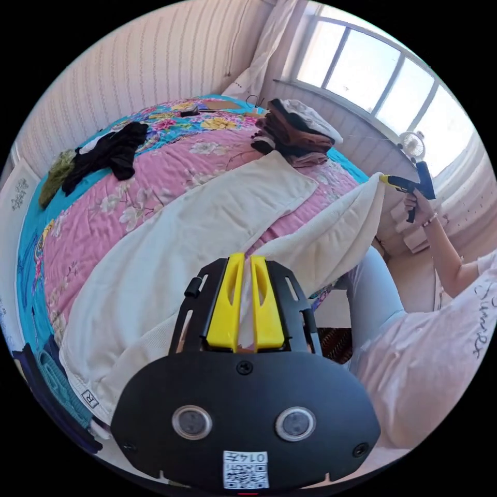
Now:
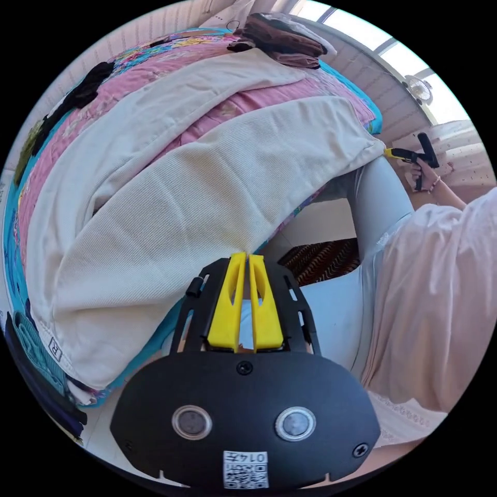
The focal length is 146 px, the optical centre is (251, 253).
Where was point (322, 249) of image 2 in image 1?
[325, 336]
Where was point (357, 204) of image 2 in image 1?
[354, 305]
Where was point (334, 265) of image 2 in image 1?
[333, 354]
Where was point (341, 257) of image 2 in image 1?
[339, 346]
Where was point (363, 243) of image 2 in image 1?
[357, 337]
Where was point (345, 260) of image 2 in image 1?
[342, 349]
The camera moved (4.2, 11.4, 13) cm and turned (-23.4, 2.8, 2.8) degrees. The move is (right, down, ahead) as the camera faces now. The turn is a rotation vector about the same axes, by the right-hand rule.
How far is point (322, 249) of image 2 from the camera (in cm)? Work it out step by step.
Same point in image 1: (325, 336)
Lens distortion: too large to triangulate
Estimated depth ~ 49.8 cm
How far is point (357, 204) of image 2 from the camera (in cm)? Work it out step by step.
Same point in image 1: (354, 305)
Lens distortion: too large to triangulate
Estimated depth ~ 31.7 cm
